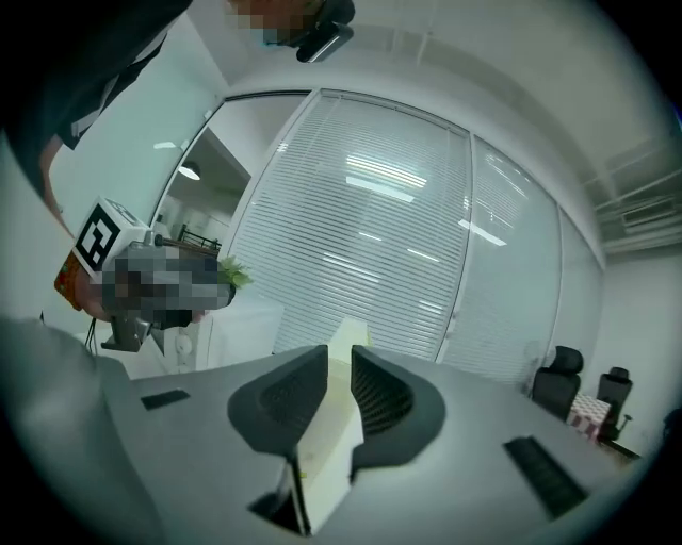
[request] quick q: the spot at [407, 353] under 100 cm from the cam?
[reply] yes
[request] Estimate the camera's range to the spot at [223, 363]. In centimetres, please. Round it.
[reply] 30 cm
[request] What's the distance to the spot at [339, 150] from the camera position? In centimetres, please. Round it.
[reply] 75 cm
[request] Can you tell how far the spot at [338, 298] is from the camera? In centimetres, please. Round it.
[reply] 67 cm
[request] For this image, determine the depth of the spot at [471, 162]. In centimetres, please. Round it.
[reply] 72 cm
[request] Is the gap between the camera and the spot at [368, 235] smaller than 50 cm?
[reply] no
[request] How far is the spot at [222, 257] from me, looking through this camera? In centimetres, please. Round it.
[reply] 66 cm
[request] What is the true 3D distance from the spot at [338, 298] to the spot at [222, 257]? In centimetres, please. Round it.
[reply] 58 cm
